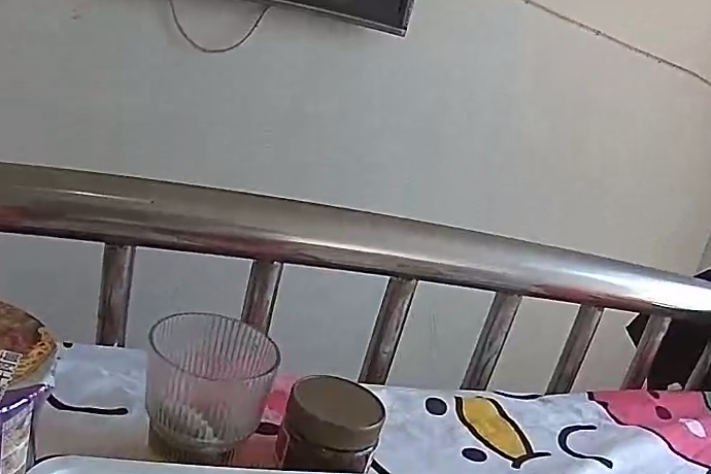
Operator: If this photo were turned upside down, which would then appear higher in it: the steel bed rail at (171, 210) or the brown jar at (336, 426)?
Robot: the brown jar
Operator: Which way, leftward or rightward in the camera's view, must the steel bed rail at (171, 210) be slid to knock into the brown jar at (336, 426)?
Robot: rightward
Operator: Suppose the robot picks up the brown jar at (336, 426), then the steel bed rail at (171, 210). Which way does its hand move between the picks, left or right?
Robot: left
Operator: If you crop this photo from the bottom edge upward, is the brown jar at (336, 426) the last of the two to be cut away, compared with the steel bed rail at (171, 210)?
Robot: no
